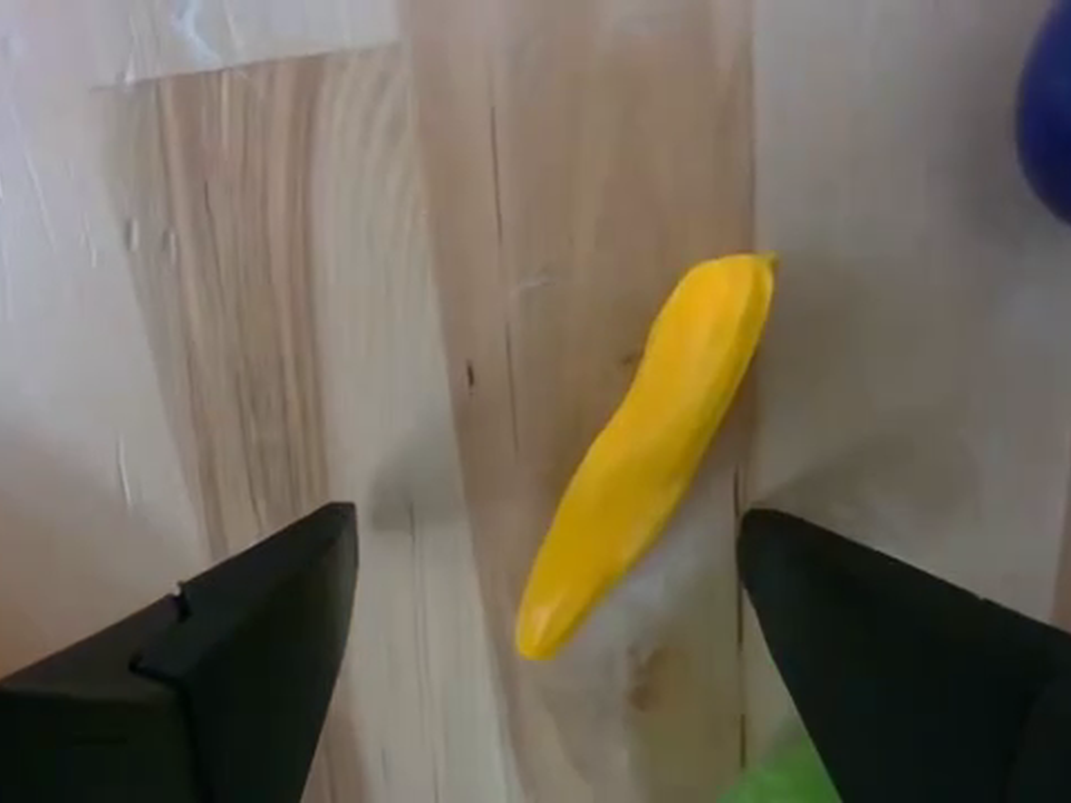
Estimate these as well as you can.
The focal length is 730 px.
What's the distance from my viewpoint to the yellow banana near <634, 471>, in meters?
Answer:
0.103 meters
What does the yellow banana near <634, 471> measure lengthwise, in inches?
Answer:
2.7 inches
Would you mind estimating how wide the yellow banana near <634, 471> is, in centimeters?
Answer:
1.4 centimeters
